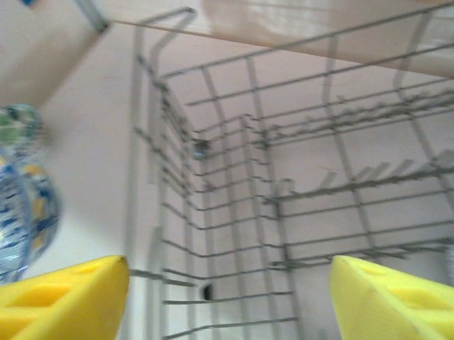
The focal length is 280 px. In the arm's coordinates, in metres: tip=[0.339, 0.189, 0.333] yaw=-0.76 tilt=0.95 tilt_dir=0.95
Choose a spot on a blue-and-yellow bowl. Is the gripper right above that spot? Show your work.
Blue-and-yellow bowl: at (25, 206)
Going straight down, the gripper lands at: (275, 300)
Offset right in the image: about -0.157 m
Offset up in the image: about 0.052 m
Image right, in the arm's axes = (cos(yaw), sin(yaw)) = (cos(-0.76), sin(-0.76)) = (0.725, -0.689)
Image up, in the arm's axes = (-sin(yaw), cos(yaw)) = (0.689, 0.725)
Move = offset right * image right + offset up * image up = -0.157 * (0.725, -0.689) + 0.052 * (0.689, 0.725) = (-0.078, 0.146) m
Goal = tip + move = (0.339, 0.189) + (-0.078, 0.146) = (0.261, 0.335) m
Length of the move = sqrt((-0.078)^2 + 0.146^2) = 0.166 m
Lined up (within 0.02 m)? 0.166 >= 0.02, so no
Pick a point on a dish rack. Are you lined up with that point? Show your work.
Dish rack: at (283, 191)
Going straight down, the gripper lands at: (275, 300)
Offset right in the image: about 0.024 m
Offset up in the image: about 0.151 m
Image right, in the arm's axes = (cos(yaw), sin(yaw)) = (cos(-0.76), sin(-0.76)) = (0.725, -0.689)
Image up, in the arm's axes = (-sin(yaw), cos(yaw)) = (0.689, 0.725)
Move = offset right * image right + offset up * image up = 0.024 * (0.725, -0.689) + 0.151 * (0.689, 0.725) = (0.121, 0.093) m
Goal = tip + move = (0.339, 0.189) + (0.121, 0.093) = (0.460, 0.282) m
Length of the move = sqrt(0.121^2 + 0.093^2) = 0.153 m
Lined up (within 0.02 m)? 0.153 >= 0.02, so no
